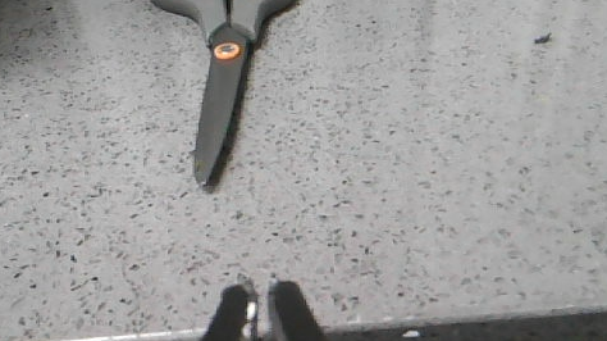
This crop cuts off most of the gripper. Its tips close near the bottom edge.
Does the scissors at pixel x=223, y=32 lie on the left-hand or right-hand side of the gripper? -> left
Advance the TCP 100mm along its approach direction: would it remain short of the scissors at pixel x=223, y=32? True or false? -> True
